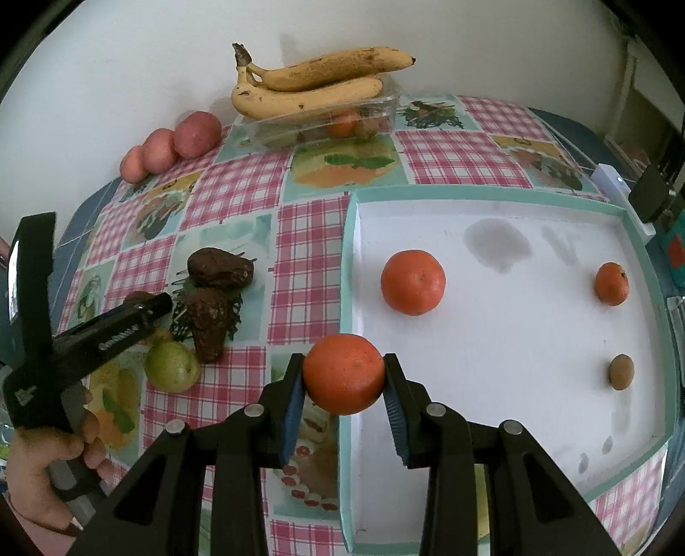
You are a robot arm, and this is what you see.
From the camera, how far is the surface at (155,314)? ~0.176 meters
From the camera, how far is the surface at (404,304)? ~0.146 meters
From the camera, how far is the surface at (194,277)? ~0.180 meters
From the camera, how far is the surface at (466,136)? ~0.248 meters
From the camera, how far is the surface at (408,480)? ~0.121 meters
